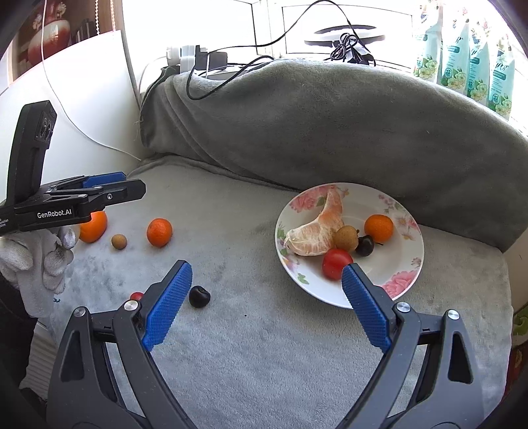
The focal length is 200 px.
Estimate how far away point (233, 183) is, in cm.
35.1
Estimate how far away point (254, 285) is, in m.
0.21
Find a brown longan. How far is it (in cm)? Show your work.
Location: (346, 238)
Endpoints: (341, 249), (350, 225)
Apparent span = √((350 − 341)² + (249 − 225)²) = 26 px
Real span ≈ 2.6 cm
Depth = focal length × real span ÷ apparent span = 200 × 2.6 ÷ 26 = 20.0 cm
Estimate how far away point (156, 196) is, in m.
0.35
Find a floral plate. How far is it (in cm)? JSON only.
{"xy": [409, 264], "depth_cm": 17.3}
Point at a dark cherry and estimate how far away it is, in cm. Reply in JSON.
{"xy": [199, 296], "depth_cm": 18.7}
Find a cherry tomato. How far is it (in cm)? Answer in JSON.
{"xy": [337, 263], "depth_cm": 18.8}
